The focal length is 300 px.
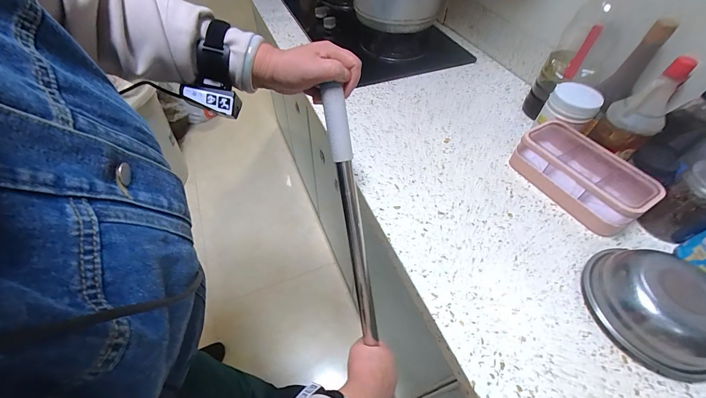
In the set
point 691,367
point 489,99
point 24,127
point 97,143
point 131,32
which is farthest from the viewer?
point 489,99

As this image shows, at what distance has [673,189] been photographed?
1.601ft

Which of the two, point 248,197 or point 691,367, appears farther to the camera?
point 248,197

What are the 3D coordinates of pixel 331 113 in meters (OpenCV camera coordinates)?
(-0.028, -0.110, 0.388)

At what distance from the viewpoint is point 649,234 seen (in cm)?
53.1

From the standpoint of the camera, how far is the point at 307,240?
4.803ft

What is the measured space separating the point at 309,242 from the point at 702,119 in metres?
1.29

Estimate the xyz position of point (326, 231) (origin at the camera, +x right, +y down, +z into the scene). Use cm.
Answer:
(-12.8, 15.7, 146.5)

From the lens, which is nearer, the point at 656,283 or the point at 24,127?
the point at 24,127

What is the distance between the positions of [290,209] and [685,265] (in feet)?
4.58

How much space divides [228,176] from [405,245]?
4.718 feet

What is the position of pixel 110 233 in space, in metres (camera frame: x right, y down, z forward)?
(-0.148, 0.021, 0.185)

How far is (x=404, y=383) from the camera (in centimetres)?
104.5

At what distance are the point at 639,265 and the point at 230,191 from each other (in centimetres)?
161.6

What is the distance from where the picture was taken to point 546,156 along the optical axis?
547 mm

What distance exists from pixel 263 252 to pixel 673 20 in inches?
57.48

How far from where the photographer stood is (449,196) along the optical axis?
569 millimetres

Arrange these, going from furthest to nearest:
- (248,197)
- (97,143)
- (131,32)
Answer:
(248,197) > (131,32) > (97,143)

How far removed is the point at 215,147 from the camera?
1.82 m

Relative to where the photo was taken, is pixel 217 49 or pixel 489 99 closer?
pixel 217 49

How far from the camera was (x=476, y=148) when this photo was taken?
0.66 metres

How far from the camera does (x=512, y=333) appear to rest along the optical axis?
0.42 m

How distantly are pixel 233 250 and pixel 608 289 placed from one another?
54.63 inches
